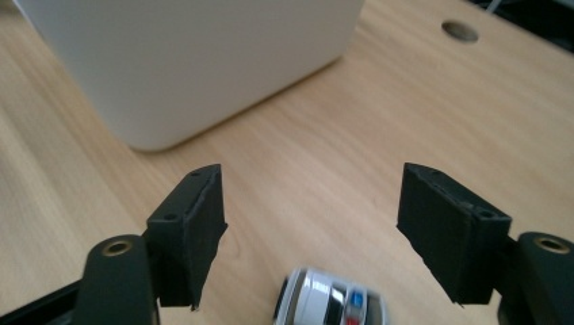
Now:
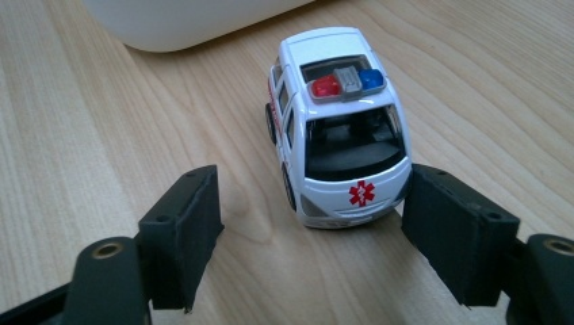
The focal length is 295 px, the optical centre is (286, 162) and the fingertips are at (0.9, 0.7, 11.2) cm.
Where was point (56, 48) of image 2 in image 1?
[77, 150]
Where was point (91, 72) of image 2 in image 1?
[107, 166]
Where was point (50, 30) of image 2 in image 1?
[69, 137]
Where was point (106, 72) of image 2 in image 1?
[118, 165]
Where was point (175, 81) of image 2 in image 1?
[167, 168]
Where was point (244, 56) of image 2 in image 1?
[210, 149]
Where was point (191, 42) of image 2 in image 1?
[180, 136]
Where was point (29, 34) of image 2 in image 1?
[54, 142]
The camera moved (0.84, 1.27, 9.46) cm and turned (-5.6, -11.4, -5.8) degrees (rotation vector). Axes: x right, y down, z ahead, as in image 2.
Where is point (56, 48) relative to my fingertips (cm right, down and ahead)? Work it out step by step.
Same point in image 1: (77, 150)
Lens distortion: small
With the camera's turn undone = (77, 150) rotated by (5.6, 11.4, 5.8) degrees = (157, 107)
Shift in x = 157 - 56 = 101 px
Pixels from centre = 157 - 286 = -129 px
Depth = (focal length × move right - pixels from centre × move ahead) / shift = (295 × 0.84 - (-129) × 9.46) / 101 = (247.8 - (-1220.34)) / 101 = 1468.14 / 101 = 14.5 cm
Right of the camera = (x - centre x) × depth / focal length = (56 - 286) × 14.5 / 295 = -11.3 cm
Down from the camera = (y - centre y) × depth / focal length = (48 - 162) × 14.5 / 295 = -5.6 cm
From the fingertips = (right, down, depth) - fingertips = (-11.3, -5.6, 14.5) - (0.9, 0.7, 11.2) = (-12.2, -6.3, 3.3) cm
Between the fingers? no
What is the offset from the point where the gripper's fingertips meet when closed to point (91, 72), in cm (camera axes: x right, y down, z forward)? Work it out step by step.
Same point in image 1: (107, 166)
Lens distortion: small
With the camera's turn undone = (107, 166) rotated by (5.6, 11.4, 5.8) degrees = (181, 124)
Shift in x = 181 - 91 = 90 px
Pixels from centre = 181 - 286 = -105 px
Depth = (focal length × move right - pixels from centre × move ahead) / shift = (295 × 0.84 - (-105) × 9.46) / 90 = (247.8 - (-993.3)) / 90 = 1241.1 / 90 = 13.8 cm
Right of the camera = (x - centre x) × depth / focal length = (91 - 286) × 13.8 / 295 = -9.1 cm
Down from the camera = (y - centre y) × depth / focal length = (72 - 162) × 13.8 / 295 = -4.2 cm
From the fingertips = (right, down, depth) - fingertips = (-9.1, -4.2, 13.8) - (0.9, 0.7, 11.2) = (-10.0, -4.9, 2.6) cm
Between the fingers? no
